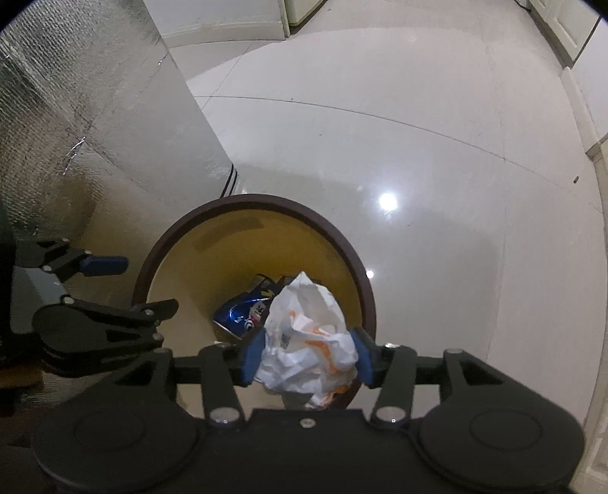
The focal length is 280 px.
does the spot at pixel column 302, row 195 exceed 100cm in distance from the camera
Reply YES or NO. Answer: NO
